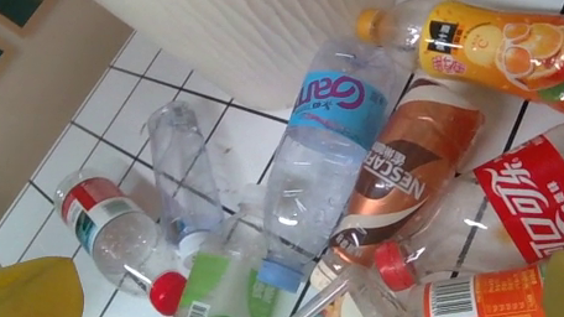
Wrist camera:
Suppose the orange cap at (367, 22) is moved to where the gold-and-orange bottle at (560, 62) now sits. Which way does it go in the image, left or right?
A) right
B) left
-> A) right
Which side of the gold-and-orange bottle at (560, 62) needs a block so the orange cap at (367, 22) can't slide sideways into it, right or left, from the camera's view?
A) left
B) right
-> A) left
